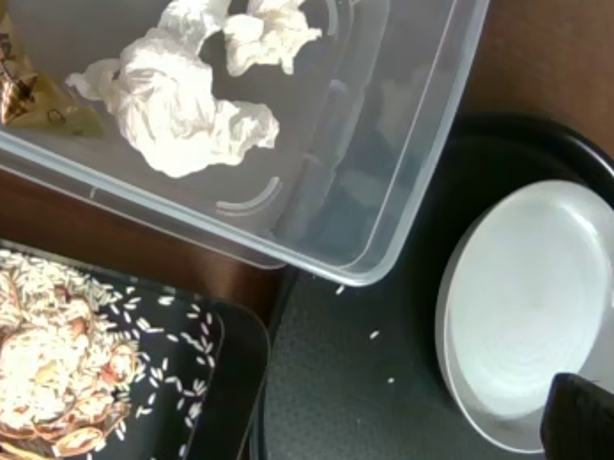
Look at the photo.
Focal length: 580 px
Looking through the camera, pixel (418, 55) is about 27.9 cm away.
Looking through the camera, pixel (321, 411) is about 35.2 cm away.
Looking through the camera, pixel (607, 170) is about 42.9 cm away.
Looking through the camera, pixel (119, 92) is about 25.4 cm away.
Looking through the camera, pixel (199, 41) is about 27.7 cm away.
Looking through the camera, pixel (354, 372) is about 36.1 cm away.
